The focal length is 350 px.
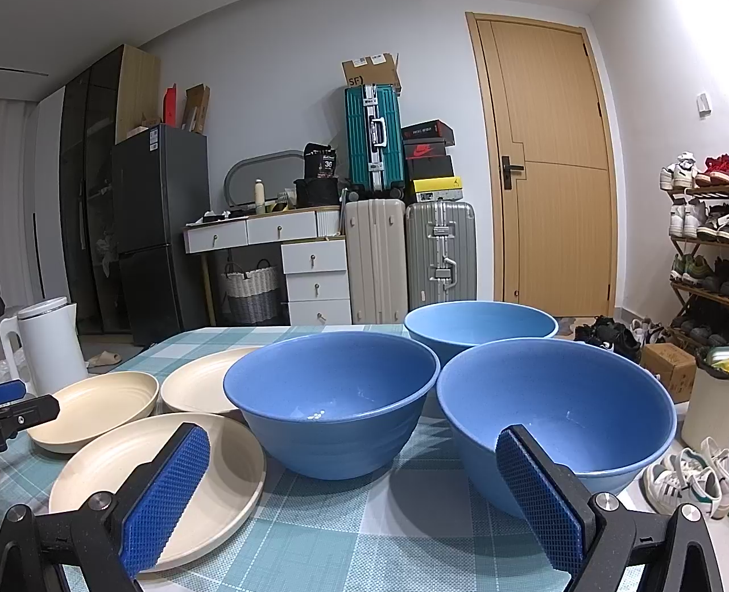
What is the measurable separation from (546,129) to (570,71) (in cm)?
57.8

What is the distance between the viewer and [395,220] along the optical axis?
1700mm

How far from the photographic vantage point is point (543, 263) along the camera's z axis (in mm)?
2120

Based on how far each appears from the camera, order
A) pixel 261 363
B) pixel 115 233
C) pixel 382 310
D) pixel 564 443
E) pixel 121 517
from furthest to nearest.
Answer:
1. pixel 115 233
2. pixel 382 310
3. pixel 261 363
4. pixel 564 443
5. pixel 121 517

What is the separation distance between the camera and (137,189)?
1839 millimetres

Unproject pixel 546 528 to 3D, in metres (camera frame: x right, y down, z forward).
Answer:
(0.046, 0.057, 0.063)

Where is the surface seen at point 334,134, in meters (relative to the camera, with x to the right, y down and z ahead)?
(-0.194, -1.081, 2.130)

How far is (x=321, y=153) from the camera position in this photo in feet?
5.718

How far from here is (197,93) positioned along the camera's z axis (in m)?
2.107

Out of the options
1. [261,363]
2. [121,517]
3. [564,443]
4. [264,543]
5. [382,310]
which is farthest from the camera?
[382,310]

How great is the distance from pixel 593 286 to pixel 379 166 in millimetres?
1702

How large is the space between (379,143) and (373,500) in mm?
1742

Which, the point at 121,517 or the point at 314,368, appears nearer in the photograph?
the point at 121,517

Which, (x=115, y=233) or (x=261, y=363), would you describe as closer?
(x=261, y=363)

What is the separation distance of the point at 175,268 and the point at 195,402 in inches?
74.77

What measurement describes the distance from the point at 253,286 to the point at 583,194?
87.97 inches

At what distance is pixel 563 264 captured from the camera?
210.0 cm

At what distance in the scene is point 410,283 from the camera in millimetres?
1759

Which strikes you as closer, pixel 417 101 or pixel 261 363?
pixel 261 363

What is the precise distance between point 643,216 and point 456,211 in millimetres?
1409

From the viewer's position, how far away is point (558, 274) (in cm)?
211.9

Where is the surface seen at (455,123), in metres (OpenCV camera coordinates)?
(0.589, -1.135, 2.009)

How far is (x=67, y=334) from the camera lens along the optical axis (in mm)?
533
